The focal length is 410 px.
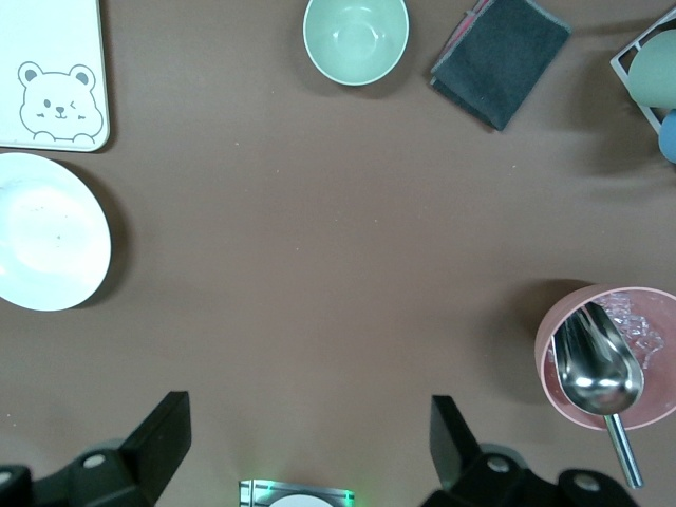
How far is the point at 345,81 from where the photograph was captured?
49.8 centimetres

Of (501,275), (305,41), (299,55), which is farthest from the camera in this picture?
(501,275)

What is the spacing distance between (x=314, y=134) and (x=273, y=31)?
0.451 ft

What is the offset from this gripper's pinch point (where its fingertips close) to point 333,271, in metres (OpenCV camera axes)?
(0.000, -0.036, 0.428)

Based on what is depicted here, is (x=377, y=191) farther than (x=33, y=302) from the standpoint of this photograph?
No

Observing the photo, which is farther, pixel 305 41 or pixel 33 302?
pixel 33 302

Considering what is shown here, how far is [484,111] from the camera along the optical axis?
1.681 ft

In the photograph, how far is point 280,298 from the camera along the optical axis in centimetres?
60.6

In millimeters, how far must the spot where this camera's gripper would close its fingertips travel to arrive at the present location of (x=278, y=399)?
521

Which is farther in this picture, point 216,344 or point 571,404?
point 216,344

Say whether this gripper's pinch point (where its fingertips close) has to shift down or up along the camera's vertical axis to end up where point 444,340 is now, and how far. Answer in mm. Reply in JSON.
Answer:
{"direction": "down", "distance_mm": 67}

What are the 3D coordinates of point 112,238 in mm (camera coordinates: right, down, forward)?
(-336, -25, 599)

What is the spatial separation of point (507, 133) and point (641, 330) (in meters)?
0.330

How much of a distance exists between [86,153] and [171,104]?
146 millimetres

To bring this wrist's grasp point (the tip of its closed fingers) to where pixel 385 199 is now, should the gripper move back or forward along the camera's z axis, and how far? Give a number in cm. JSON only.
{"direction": "forward", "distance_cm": 39.8}

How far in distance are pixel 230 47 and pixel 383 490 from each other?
0.712 m

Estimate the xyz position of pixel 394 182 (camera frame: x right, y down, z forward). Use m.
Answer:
(0.073, -0.099, 0.555)

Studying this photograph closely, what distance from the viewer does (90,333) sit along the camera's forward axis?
640 mm

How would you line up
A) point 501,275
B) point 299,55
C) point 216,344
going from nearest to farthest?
point 299,55 → point 501,275 → point 216,344

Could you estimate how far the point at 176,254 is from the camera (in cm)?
59.9

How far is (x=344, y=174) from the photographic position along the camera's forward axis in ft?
1.826

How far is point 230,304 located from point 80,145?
0.305m

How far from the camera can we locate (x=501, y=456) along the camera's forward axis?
106 millimetres

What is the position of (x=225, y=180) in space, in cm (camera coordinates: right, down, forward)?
(-16.0, -10.4, 56.8)

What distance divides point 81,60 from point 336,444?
669 millimetres

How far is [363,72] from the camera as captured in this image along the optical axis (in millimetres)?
506

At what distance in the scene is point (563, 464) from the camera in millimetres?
647
